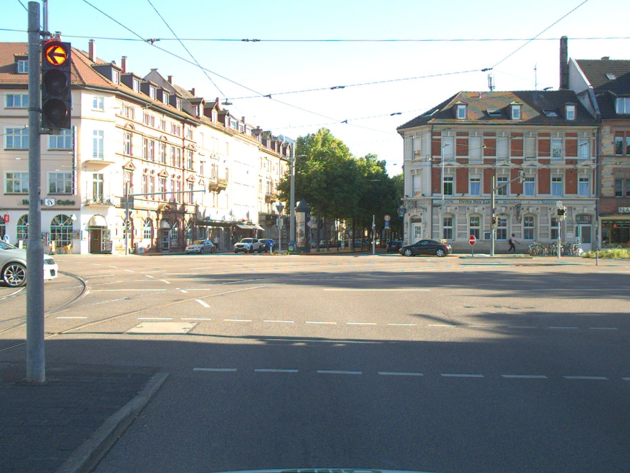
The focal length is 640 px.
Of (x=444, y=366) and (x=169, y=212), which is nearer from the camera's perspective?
(x=444, y=366)

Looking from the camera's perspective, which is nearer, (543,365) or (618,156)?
(543,365)

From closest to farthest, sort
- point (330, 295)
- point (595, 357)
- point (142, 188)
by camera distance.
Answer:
point (595, 357)
point (330, 295)
point (142, 188)

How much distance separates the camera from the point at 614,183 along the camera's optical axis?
58.9m

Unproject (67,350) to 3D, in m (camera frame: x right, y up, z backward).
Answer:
(-3.03, -1.32, -7.69)

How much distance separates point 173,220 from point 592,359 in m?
65.3

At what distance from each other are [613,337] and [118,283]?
13004 mm

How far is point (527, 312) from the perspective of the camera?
12862 mm

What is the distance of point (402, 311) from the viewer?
12616 millimetres

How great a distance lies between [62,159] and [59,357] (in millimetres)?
53590

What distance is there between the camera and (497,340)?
929 cm

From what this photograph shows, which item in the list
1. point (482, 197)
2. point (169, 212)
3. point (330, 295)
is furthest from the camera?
point (169, 212)

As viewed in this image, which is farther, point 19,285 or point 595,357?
point 19,285

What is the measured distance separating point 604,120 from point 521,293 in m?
48.4

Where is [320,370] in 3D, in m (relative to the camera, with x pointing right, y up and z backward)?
(0.06, -1.45, -7.20)

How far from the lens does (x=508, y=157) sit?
58.6m

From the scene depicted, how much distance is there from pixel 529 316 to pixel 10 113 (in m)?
55.5

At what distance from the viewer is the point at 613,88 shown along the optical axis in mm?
60476

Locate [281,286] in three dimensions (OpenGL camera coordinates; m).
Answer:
(-0.91, -1.31, -17.35)

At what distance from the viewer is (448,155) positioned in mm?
58367

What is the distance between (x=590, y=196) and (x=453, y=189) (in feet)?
41.1

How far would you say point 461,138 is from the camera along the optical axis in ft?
191

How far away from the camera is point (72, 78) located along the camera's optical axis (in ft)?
20.0
